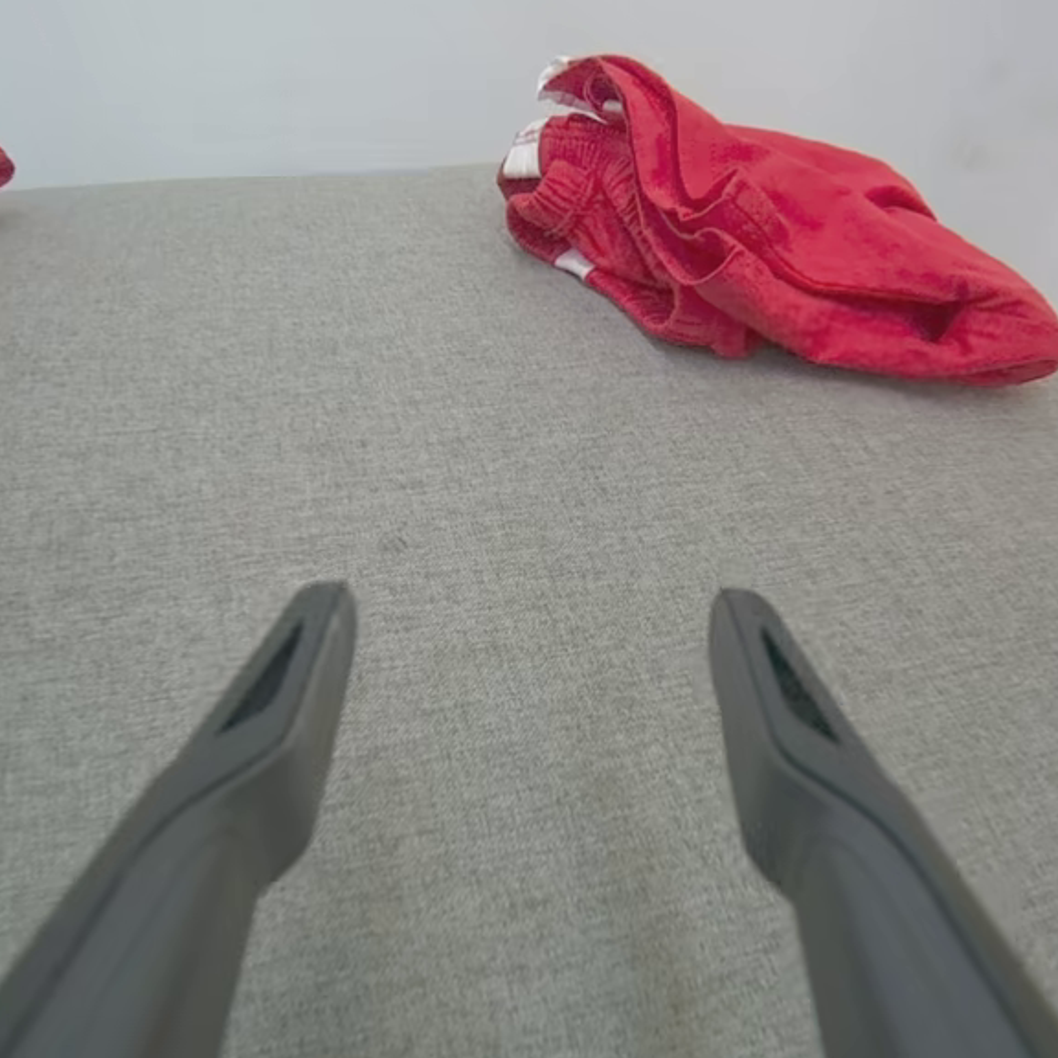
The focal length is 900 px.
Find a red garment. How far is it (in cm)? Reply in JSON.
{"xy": [754, 234], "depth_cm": 26.4}
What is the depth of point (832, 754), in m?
0.083
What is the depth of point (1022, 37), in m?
0.703
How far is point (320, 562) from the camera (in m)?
0.205
